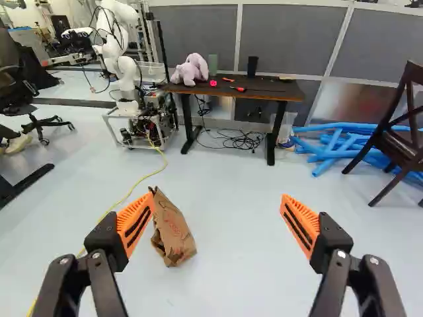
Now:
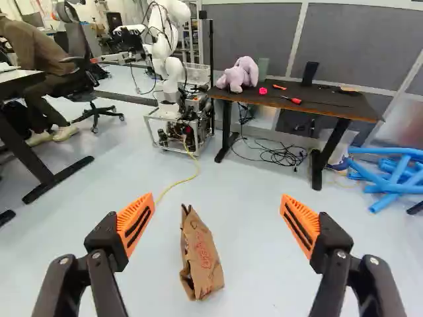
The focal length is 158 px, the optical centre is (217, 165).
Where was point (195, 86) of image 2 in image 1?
[153, 84]
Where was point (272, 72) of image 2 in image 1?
[222, 67]
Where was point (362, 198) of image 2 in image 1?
[307, 167]
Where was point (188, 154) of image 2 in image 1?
[154, 150]
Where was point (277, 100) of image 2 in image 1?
[225, 89]
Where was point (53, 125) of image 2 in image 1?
[3, 139]
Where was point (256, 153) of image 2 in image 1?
[219, 142]
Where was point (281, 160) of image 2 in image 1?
[241, 145]
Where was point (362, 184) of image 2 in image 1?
[306, 156]
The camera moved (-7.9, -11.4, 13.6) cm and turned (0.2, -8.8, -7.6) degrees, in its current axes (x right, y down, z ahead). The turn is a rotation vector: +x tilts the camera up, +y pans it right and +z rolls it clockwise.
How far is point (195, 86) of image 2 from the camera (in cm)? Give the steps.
Same point in image 1: (153, 84)
Lens distortion: small
With the camera's turn undone = (153, 84) rotated by (-0.2, 8.8, 7.6) degrees = (190, 82)
Shift in x = 190 - 195 = -5 px, too small to triangulate
Depth ≈ 152.3 cm
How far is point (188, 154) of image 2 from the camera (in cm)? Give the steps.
Same point in image 1: (154, 150)
Lens distortion: small
With the camera's turn undone = (154, 150) rotated by (-0.2, 8.8, 7.6) degrees = (183, 145)
Shift in y = 145 - 154 = -9 px, too small to triangulate
Depth ≈ 161.5 cm
